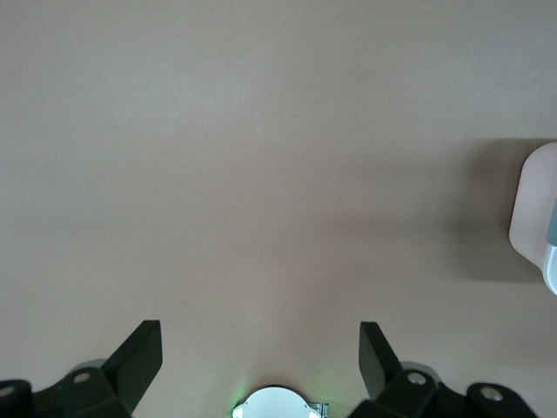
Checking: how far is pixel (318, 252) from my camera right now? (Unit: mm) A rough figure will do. Around 621 mm
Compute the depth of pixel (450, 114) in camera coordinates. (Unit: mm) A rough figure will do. Around 547 mm
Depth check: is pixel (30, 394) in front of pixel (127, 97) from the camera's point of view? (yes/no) Yes
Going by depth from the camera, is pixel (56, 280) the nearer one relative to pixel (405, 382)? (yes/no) No
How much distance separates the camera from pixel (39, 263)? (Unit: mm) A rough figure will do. Around 660 mm
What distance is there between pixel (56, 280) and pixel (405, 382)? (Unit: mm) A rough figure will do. Around 752 mm
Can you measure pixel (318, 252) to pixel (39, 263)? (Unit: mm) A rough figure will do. Around 547 mm
